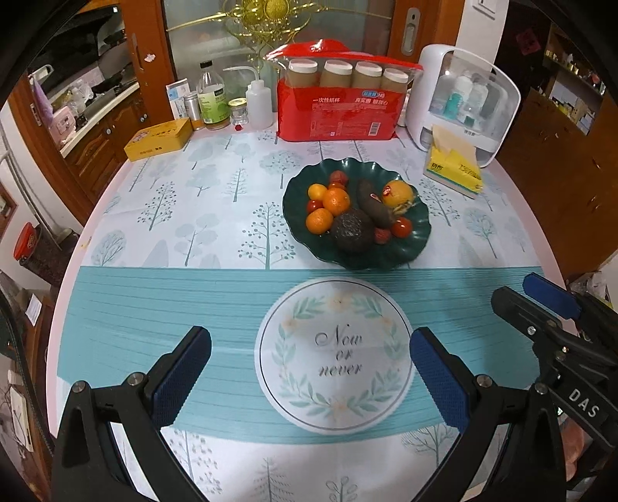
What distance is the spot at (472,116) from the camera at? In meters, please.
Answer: Roughly 0.386 meters.
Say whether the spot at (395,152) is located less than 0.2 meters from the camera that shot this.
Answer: no
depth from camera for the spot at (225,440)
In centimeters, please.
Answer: The depth is 21.1 centimeters.
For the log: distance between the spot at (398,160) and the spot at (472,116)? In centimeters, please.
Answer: Straight line: 23.9 centimeters.
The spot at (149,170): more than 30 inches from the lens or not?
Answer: no
